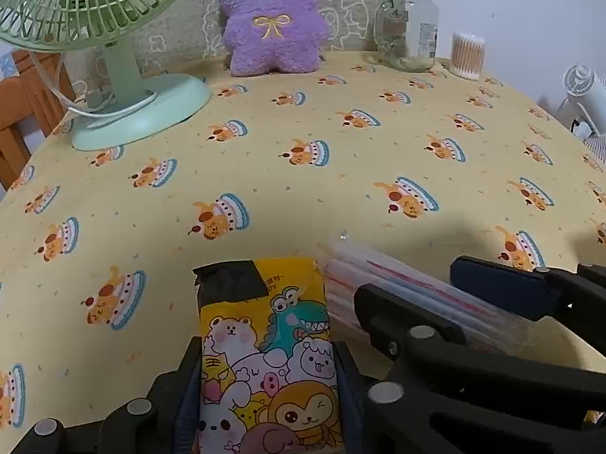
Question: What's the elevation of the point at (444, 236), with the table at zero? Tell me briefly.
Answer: Measured up from the table, the point at (444, 236) is at 0 mm.

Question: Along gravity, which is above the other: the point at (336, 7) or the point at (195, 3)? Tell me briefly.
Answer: Of the point at (336, 7) and the point at (195, 3), the point at (195, 3) is higher.

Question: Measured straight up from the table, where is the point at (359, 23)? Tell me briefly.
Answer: The point at (359, 23) is 53 mm above the table.

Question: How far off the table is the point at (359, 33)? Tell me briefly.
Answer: The point at (359, 33) is 34 mm above the table.

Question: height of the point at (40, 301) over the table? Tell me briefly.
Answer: The point at (40, 301) is 0 mm above the table.

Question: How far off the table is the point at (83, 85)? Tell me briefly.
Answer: The point at (83, 85) is 25 mm above the table.

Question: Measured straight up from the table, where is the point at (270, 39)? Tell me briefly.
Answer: Measured up from the table, the point at (270, 39) is at 49 mm.

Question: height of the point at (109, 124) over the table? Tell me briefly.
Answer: Relative to the table, the height of the point at (109, 124) is 16 mm.

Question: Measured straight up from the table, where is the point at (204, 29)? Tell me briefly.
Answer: Relative to the table, the height of the point at (204, 29) is 61 mm.

